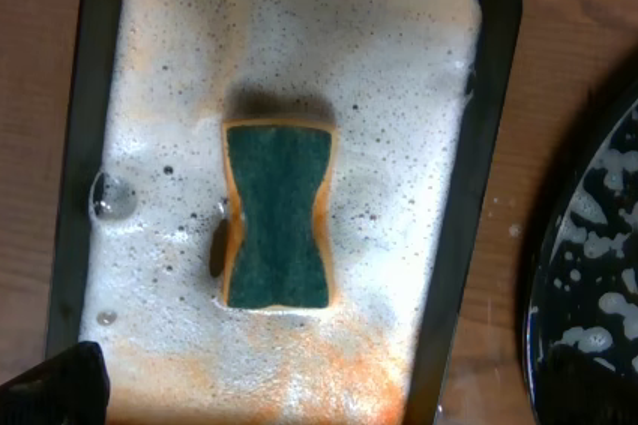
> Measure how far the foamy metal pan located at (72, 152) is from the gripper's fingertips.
19.4 centimeters
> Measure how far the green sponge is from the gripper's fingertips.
13.5 centimeters
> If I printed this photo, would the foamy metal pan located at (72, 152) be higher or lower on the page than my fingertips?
higher
